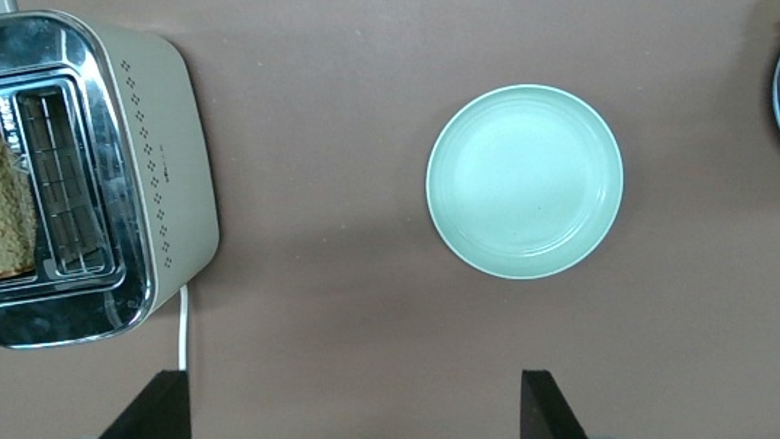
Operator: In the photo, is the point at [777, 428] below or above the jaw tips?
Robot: below
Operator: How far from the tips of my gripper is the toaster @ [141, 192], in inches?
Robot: 12 in
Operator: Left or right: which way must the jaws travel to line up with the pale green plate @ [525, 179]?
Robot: right
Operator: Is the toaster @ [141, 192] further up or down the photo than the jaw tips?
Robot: up
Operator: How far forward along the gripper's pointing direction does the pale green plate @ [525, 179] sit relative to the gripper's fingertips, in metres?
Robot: 0.42 m
